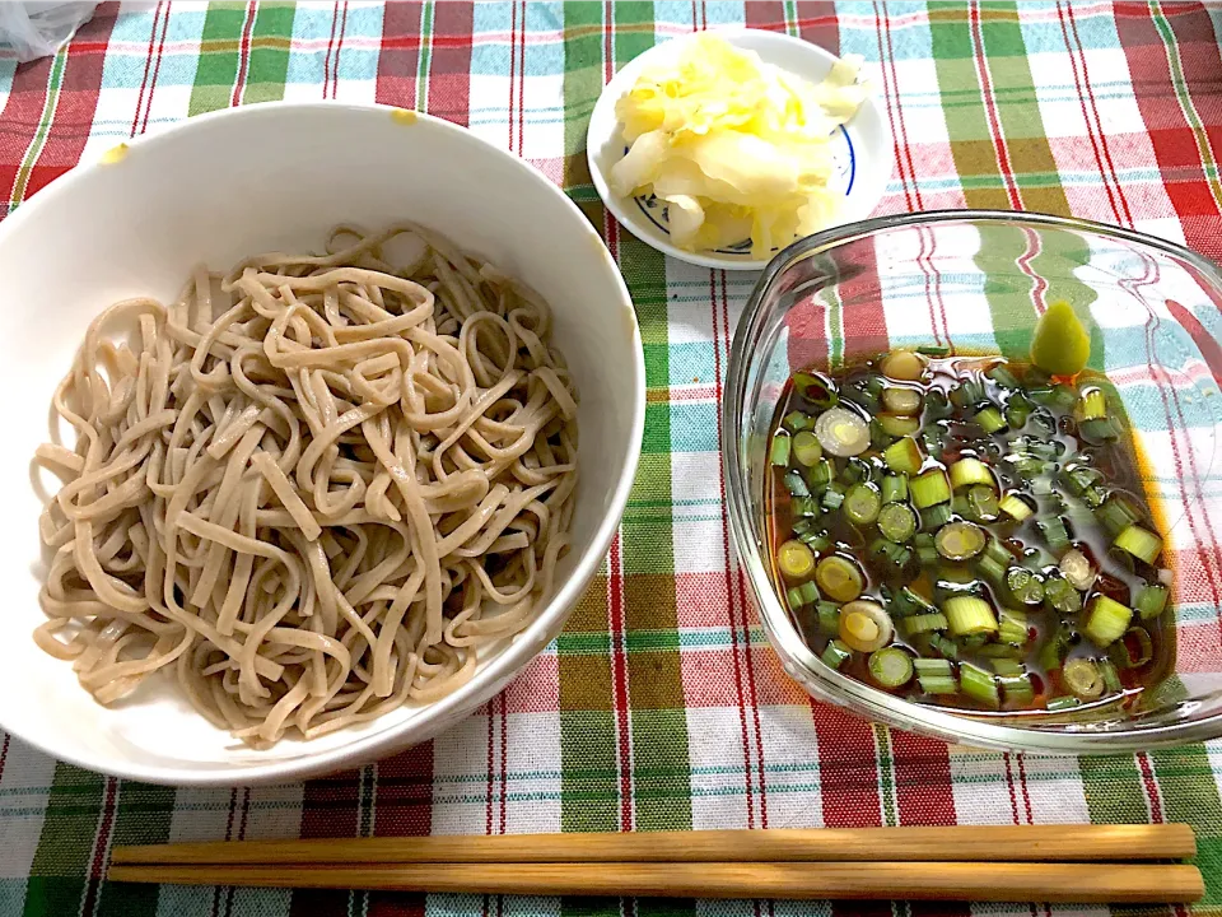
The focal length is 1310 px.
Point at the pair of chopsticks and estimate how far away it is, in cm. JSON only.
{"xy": [712, 862], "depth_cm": 28.3}
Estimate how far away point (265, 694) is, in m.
0.275
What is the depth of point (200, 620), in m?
0.277
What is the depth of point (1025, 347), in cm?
32.8
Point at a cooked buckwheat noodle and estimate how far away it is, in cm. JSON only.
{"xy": [309, 484], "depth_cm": 28.1}
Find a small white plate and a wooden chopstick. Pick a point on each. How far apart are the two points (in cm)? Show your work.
Small white plate: pixel (774, 50), depth ≈ 38.7 cm
Wooden chopstick: pixel (728, 878), depth ≈ 28.1 cm
Difference in the image plane ≈ 21.3 cm
Depth difference = 38.7 - 28.1 = 10.6 cm
Distance = √(difference in the image plane² + depth difference²) = √(21.3² + 10.6²) = 23.8 cm
